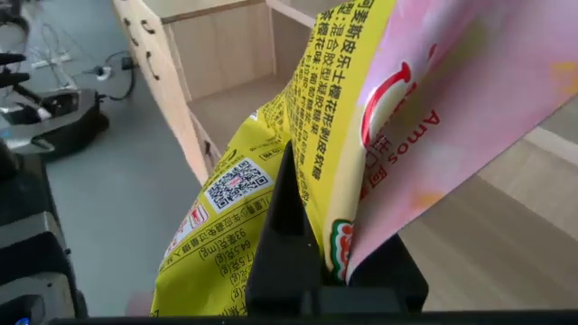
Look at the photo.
- I want to know how far the spot at pixel (x=305, y=170) is from the camera. A rough figure will do.
- 8 centimetres
- Estimate depth: the spot at pixel (x=232, y=228). A rough figure will do.
- 10 centimetres
- Depth estimate for the spot at pixel (x=240, y=255), please. A rough figure will do.
- 10 centimetres
- How far back from the lens is the spot at pixel (x=73, y=188)? A rough figure will do.
- 164 centimetres
- Judging by depth only, is the spot at pixel (x=191, y=73) nearer to the viewer than the spot at pixel (x=172, y=143)? (Y/N)
- Y
- what is distance of the spot at pixel (x=130, y=87) to the camera
A rough figure will do.
- 231 centimetres
